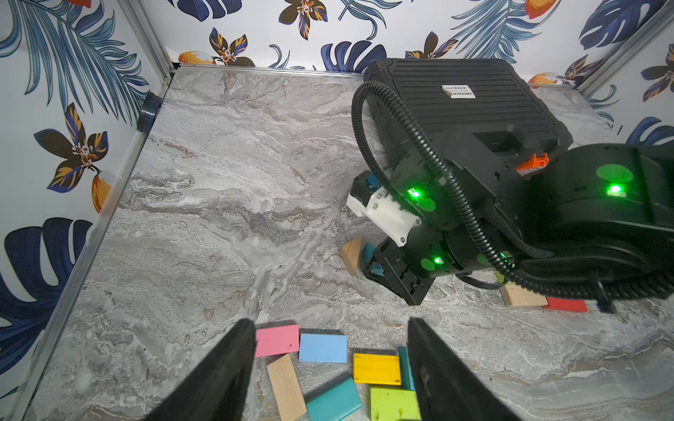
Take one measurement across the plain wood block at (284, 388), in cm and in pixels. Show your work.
Actual span ~ 3.0 cm
Edges: (273, 392), (299, 385)
Span in the image = sqrt((299 - 273)**2 + (392 - 385)**2) = 27 px
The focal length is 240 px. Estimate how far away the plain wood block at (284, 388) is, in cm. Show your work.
Depth = focal length * actual span / span in the image = 240 * 3.0 / 27 = 26.7 cm
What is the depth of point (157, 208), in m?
0.39
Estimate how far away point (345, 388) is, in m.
0.28
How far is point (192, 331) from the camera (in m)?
0.31
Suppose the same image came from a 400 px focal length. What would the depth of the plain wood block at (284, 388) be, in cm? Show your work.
Depth = focal length * actual span / span in the image = 400 * 3.0 / 27 = 44.4 cm
